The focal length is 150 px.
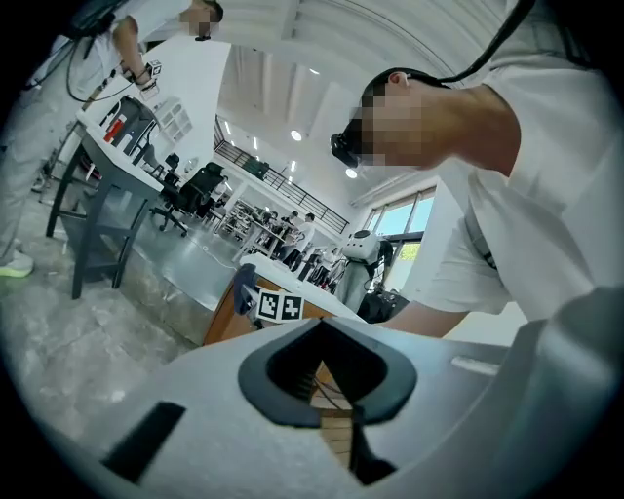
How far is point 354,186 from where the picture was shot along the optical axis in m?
7.14

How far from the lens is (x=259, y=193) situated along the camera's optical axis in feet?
21.06

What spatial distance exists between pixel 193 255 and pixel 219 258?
52.5 centimetres

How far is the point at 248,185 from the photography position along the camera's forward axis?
614.9cm

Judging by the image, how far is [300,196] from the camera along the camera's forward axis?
696.4cm

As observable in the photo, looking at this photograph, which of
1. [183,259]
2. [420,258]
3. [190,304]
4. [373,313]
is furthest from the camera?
[420,258]

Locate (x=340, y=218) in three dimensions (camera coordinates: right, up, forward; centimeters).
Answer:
(132.7, 139.9, 741.5)

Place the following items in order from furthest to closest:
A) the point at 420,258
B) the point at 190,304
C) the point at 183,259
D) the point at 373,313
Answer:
1. the point at 420,258
2. the point at 373,313
3. the point at 183,259
4. the point at 190,304

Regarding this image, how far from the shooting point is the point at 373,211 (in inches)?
257.87

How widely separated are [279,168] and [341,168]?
10.585ft

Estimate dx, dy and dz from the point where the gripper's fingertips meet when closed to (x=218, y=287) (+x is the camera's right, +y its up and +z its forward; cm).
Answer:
(-86.1, -31.3, 103.4)

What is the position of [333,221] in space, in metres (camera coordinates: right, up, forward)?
(0.957, 1.224, 7.305)

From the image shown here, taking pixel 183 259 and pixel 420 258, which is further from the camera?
pixel 420 258

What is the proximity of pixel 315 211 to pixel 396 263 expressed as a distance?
4.59 metres

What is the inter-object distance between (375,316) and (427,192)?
4421 millimetres

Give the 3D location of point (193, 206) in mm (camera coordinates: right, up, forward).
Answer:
(-1569, 515, 1547)

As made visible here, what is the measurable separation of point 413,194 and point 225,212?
6.50 metres

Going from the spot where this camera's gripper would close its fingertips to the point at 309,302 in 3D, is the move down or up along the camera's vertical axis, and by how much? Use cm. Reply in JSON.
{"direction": "down", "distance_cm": 16.8}

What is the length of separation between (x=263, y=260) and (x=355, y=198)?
24.739ft

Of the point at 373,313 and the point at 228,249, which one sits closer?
the point at 373,313

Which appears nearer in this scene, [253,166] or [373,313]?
[373,313]

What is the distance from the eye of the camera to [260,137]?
20.843 ft

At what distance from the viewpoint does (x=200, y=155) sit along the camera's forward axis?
3.48 metres

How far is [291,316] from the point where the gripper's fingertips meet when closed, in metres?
0.23

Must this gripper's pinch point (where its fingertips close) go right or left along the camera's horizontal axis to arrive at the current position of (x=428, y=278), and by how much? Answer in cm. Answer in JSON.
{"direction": "right", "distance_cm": 212.3}

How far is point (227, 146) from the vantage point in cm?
594.3

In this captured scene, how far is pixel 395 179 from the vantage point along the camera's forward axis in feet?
15.26
